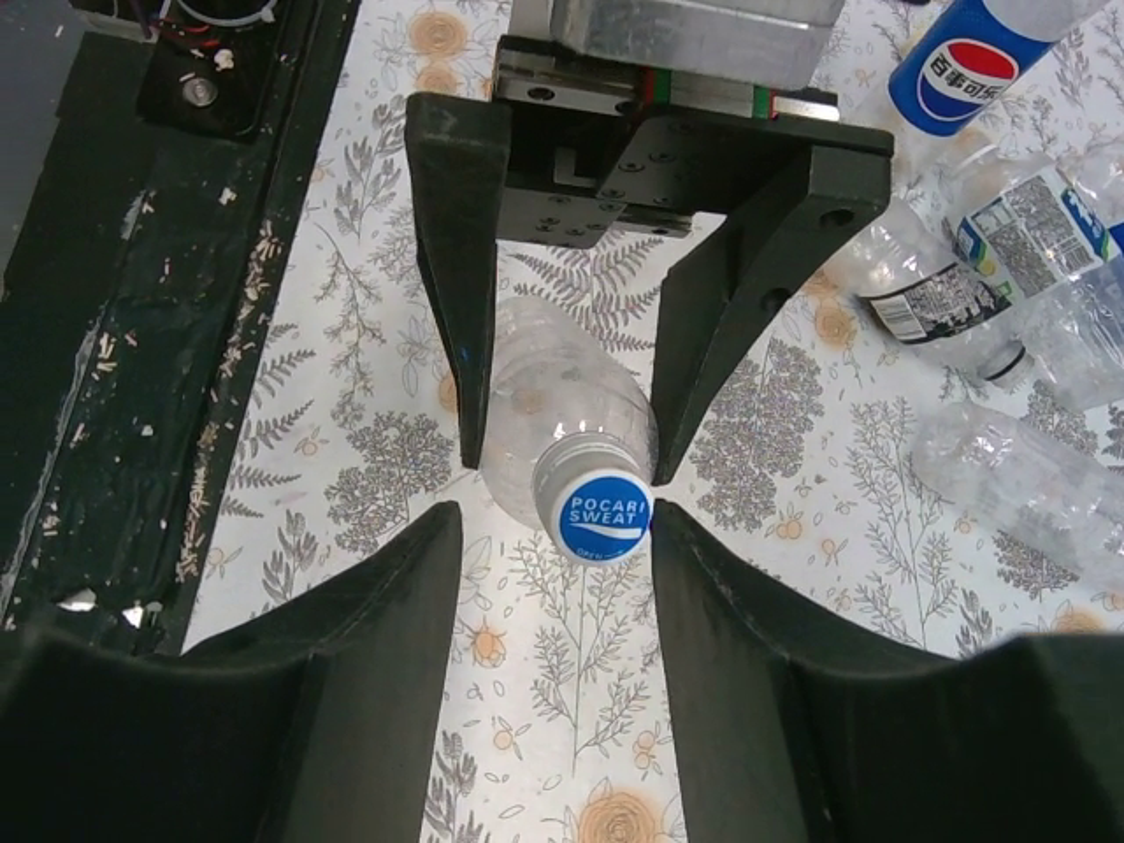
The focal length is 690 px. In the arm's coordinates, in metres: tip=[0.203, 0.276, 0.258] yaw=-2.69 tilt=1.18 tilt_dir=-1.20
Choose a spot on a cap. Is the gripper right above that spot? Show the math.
Cap: pixel (594, 499)
Where the gripper would land: (477, 594)
Gap right in the picture ≈ 0.015 m
Gap up in the picture ≈ 0.010 m
Picture right, in the arm's axes = (cos(yaw), sin(yaw)) = (cos(-2.69), sin(-2.69)) = (-0.900, -0.436)
Picture up, in the arm's axes = (-sin(yaw), cos(yaw)) = (0.436, -0.900)
Move = gap right × picture right + gap up × picture up = 0.015 × (-0.900, -0.436) + 0.010 × (0.436, -0.900) = (-0.009, -0.016) m
New position = tip + move = (0.203, 0.276) + (-0.009, -0.016) = (0.194, 0.260) m
Length of the move = √((-0.009)² + (-0.016)²) = 0.018 m
Lined up (within 0.02 m)? 0.018 < 0.02, so yes
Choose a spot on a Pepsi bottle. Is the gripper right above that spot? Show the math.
Pepsi bottle: pixel (980, 44)
Where the gripper would land: (477, 594)
Gap right in the picture ≈ 0.251 m
Gap up in the picture ≈ 0.285 m
Picture right, in the arm's axes = (cos(yaw), sin(yaw)) = (cos(-2.69), sin(-2.69)) = (-0.900, -0.436)
Picture up, in the arm's axes = (-sin(yaw), cos(yaw)) = (0.436, -0.900)
Move = gap right × picture right + gap up × picture up = 0.251 × (-0.900, -0.436) + 0.285 × (0.436, -0.900) = (-0.102, -0.366) m
New position = tip + move = (0.203, 0.276) + (-0.102, -0.366) = (0.101, -0.090) m
Length of the move = √((-0.102)² + (-0.366)²) = 0.380 m
Lined up (within 0.02 m)? 0.380 ≥ 0.02, so no
